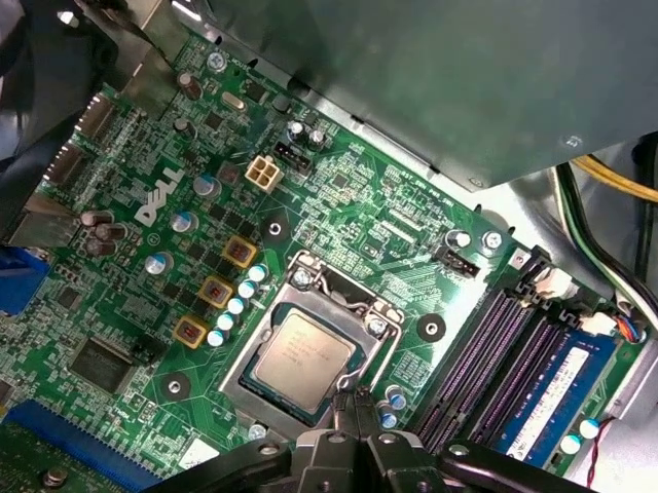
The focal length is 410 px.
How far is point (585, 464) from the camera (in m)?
0.173
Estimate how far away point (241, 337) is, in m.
0.163
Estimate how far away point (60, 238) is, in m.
0.155
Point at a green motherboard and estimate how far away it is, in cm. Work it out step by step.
Pixel: (353, 207)
Endpoints: (131, 458), (343, 128)
Apparent span = √((343 − 131)² + (458 − 128)²) = 392 px
Real span ≈ 15.9 cm
Depth = focal length × real span / apparent span = 410 × 15.9 / 392 = 16.6 cm
